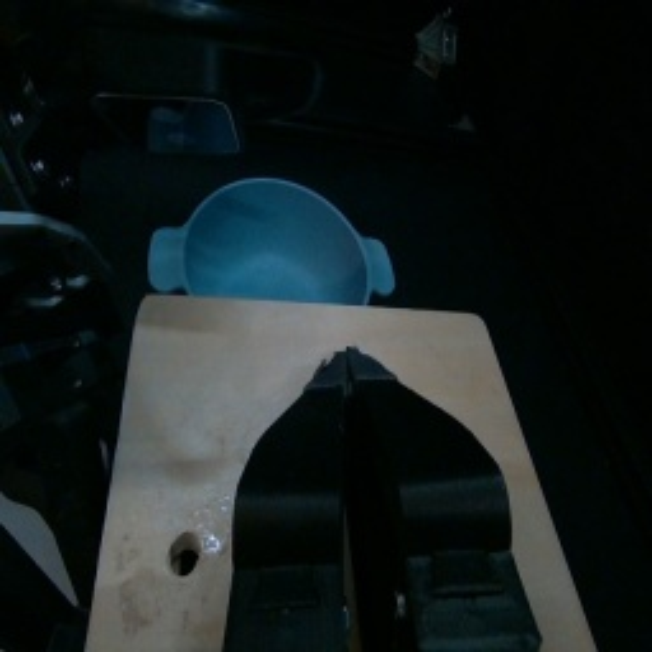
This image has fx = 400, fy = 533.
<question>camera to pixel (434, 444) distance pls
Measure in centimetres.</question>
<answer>about 8.4 cm</answer>
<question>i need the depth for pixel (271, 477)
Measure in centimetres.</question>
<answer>about 7.7 cm</answer>
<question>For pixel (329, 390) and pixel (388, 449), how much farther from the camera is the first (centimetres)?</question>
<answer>about 2.4 cm</answer>
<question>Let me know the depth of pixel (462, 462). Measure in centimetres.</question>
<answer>about 7.8 cm</answer>
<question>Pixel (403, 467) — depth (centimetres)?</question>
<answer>about 7.9 cm</answer>
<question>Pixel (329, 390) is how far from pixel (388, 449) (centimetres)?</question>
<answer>about 2.7 cm</answer>
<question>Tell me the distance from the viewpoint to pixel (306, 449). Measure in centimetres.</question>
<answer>about 8.5 cm</answer>
